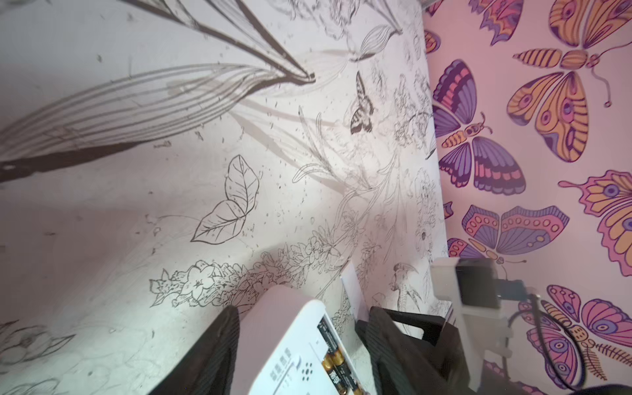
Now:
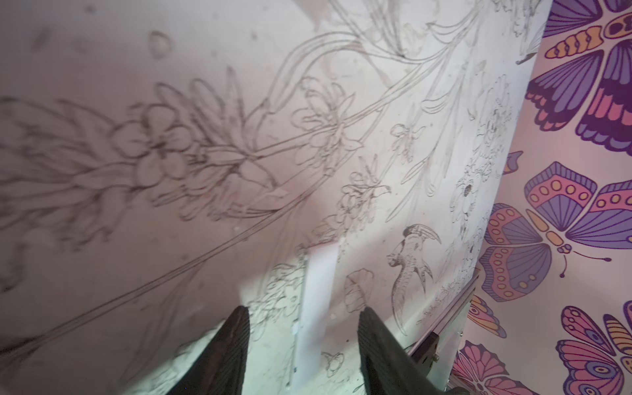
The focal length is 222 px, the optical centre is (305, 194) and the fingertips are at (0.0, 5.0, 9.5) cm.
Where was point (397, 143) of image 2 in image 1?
[378, 223]
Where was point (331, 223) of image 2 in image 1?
[360, 268]
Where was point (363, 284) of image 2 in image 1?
[380, 302]
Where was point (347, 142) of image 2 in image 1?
[359, 230]
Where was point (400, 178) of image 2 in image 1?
[384, 239]
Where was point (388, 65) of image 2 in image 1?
[367, 194]
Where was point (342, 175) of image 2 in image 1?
[360, 244]
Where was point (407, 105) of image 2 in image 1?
[378, 205]
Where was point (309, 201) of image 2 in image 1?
[351, 259]
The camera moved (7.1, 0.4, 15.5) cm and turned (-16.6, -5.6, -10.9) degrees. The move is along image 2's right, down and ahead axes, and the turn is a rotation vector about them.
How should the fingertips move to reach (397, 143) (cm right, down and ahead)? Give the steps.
Same point in image 1: (378, 223)
Lens distortion: small, but non-square pixels can throw off triangulation
Estimated depth ≈ 15.3 cm
Right of the camera ≈ 6.4 cm
Down from the camera ≈ -3.3 cm
Offset = (right, down, depth) − fingertips = (6.4, -3.3, 15.3) − (0.0, 5.0, 9.5) = (6.4, -8.3, 5.8) cm
Between the fingers? no
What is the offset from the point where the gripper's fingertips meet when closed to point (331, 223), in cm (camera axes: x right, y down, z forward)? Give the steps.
Same point in image 1: (360, 268)
Lens distortion: small
With the camera's turn undone = (360, 268) rotated by (16.6, 5.6, 10.9) degrees = (371, 213)
Parallax in x = 371 − 331 = 40 px
Pixels from centre = 371 − 305 = 66 px
Depth = (focal length × move right − pixels from centre × move ahead) / parallax = (222 × 7.1 − 66 × 15.5) / 40 = (1576.2 − 1023) / 40 = 553.2 / 40 = 13.8 cm
Right of the camera = (x − centre x) × depth / focal length = (331 − 305) × 13.8 / 222 = 1.6 cm
Down from the camera = (y − centre y) × depth / focal length = (223 − 194) × 13.8 / 222 = 1.8 cm
Offset = (right, down, depth) − fingertips = (1.6, 1.8, 13.8) − (0.0, 5.0, 9.5) = (1.6, -3.2, 4.3) cm
Between the fingers? no
